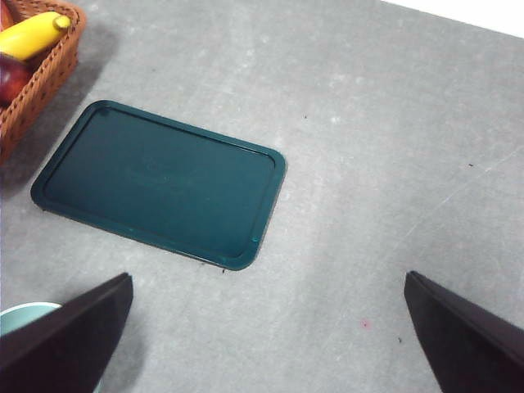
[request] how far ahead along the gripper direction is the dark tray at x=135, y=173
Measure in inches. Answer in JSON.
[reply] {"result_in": 12.6}
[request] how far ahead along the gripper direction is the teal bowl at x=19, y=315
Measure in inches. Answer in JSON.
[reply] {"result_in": 6.3}
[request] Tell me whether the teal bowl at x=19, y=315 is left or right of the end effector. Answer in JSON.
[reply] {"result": "left"}
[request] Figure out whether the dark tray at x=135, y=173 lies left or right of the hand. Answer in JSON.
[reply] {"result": "left"}
